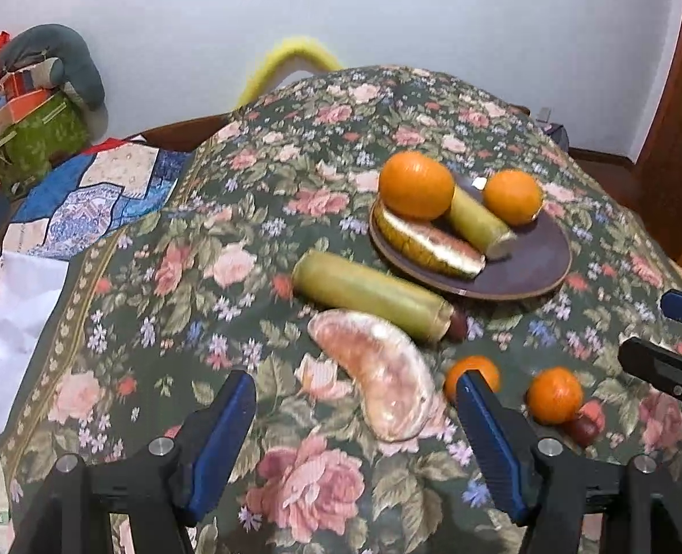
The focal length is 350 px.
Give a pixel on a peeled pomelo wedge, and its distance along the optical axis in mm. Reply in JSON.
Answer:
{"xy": [382, 374], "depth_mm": 204}

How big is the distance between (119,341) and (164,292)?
0.06 meters

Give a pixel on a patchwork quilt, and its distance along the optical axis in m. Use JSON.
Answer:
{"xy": [87, 191], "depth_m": 0.681}

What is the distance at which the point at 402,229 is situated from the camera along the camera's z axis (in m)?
0.29

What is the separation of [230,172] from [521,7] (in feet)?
5.11

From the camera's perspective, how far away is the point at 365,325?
225 mm

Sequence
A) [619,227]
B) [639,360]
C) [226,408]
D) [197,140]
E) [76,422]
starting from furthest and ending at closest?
[197,140]
[619,227]
[76,422]
[639,360]
[226,408]

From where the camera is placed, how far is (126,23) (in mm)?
956

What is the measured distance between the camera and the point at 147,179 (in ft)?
2.47

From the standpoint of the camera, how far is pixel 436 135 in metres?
0.49

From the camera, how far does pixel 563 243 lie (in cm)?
29.1

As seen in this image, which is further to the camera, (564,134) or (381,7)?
(564,134)

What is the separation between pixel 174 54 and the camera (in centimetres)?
112.4

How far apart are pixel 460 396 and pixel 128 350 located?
0.861 feet

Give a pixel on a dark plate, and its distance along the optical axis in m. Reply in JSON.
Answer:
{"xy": [540, 260], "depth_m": 0.290}

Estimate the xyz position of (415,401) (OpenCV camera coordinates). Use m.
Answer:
(0.042, 0.071, 0.188)

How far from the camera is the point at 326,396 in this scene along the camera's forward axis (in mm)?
204

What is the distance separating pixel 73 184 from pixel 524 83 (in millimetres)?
1873

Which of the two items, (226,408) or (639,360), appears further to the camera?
(639,360)

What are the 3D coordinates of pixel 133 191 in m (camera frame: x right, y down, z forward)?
(-0.495, -0.206, 0.721)
